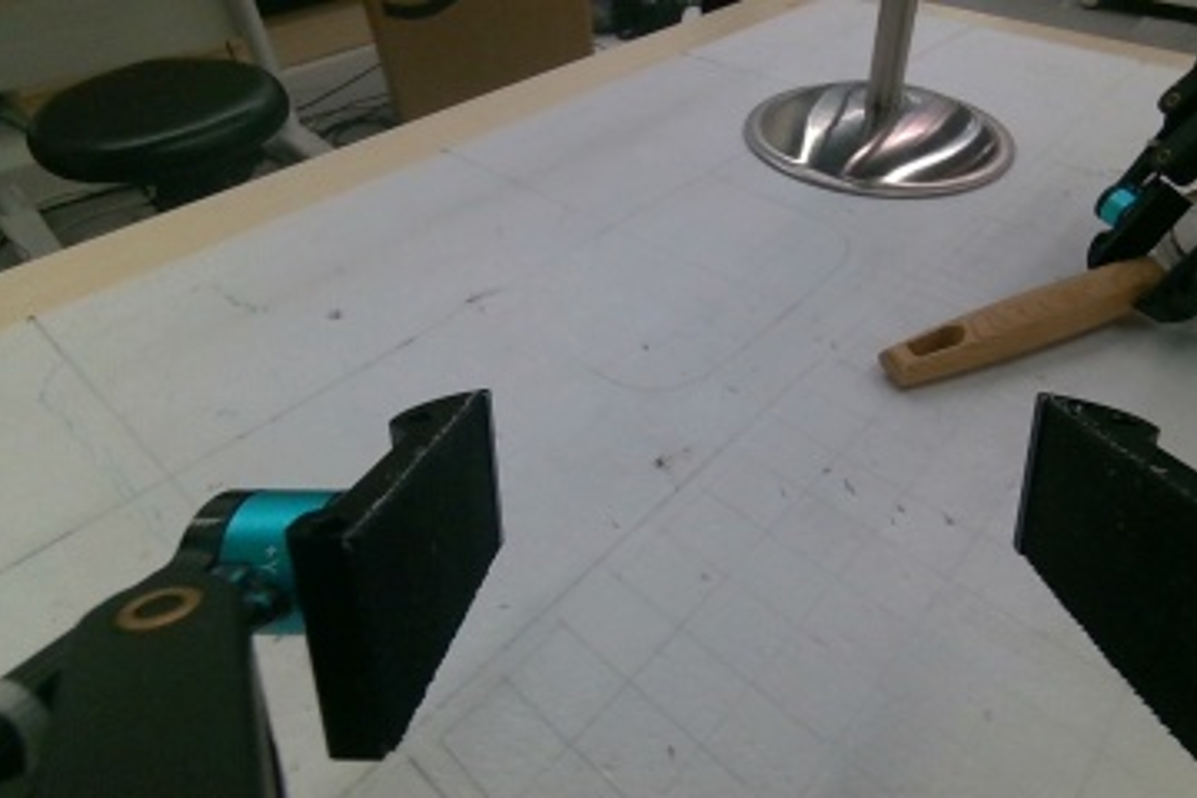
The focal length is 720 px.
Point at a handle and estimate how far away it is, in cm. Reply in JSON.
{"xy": [1059, 310], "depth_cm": 26.4}
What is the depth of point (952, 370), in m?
0.26
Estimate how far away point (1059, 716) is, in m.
0.17
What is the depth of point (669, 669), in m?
0.18
